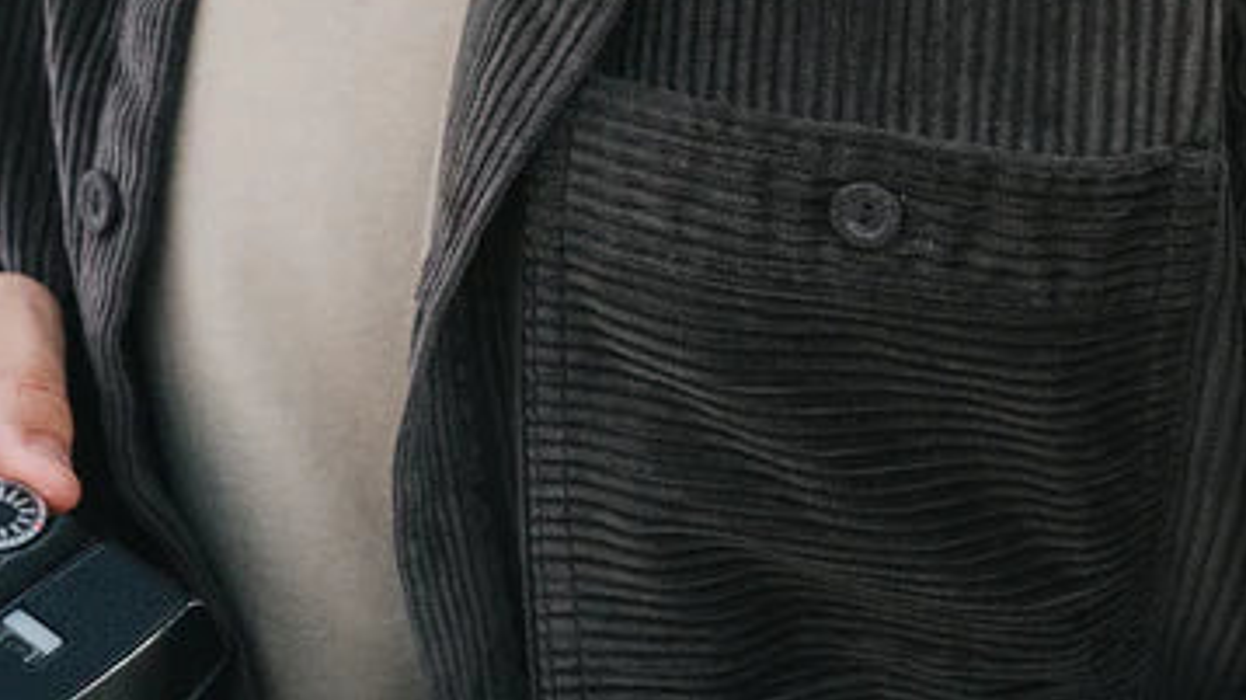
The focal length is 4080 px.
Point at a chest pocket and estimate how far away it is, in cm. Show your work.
Position in the image: (844, 423)
Edges: (530, 527), (1199, 297)
Apparent size = sqrt((1199 - 530)^2 + (527 - 297)^2) = 707 px
Physical size ≈ 14.6 cm
Depth = focal length * physical size / apparent size = 4080 * 14.6 / 707 = 84.3 cm
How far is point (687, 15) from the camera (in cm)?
82.5
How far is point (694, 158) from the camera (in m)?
0.824
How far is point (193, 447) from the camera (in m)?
0.932
